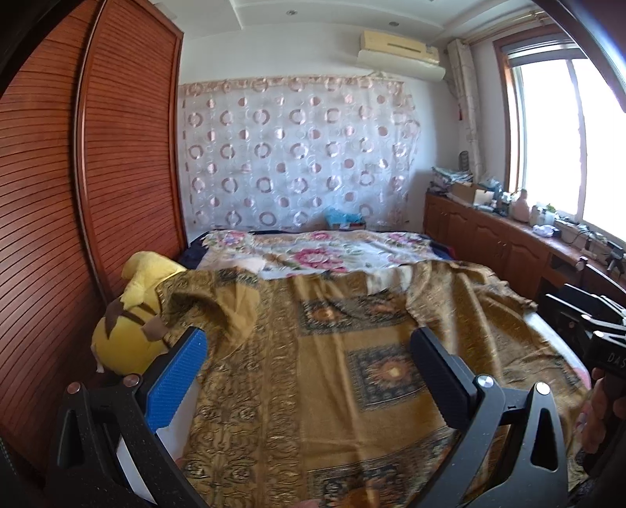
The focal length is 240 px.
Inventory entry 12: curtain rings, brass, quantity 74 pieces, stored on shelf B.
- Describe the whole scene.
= This is a bedroom with a bed covered by a floral spread and a large brown-gold patterned cloth. Reddish-brown slatted doors stand on the left, and a cluttered wooden cabinet runs below a bright window on the right. Black gripper jaws reach in from the bottom of the view.
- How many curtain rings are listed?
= 74 pieces
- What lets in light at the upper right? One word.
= Window
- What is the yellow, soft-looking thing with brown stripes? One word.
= Plushie
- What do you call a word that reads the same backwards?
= A palindrome
- Distance of the floral bedspread at (x=321, y=254) from the lens? In cm, please. Number only.
= 129.0
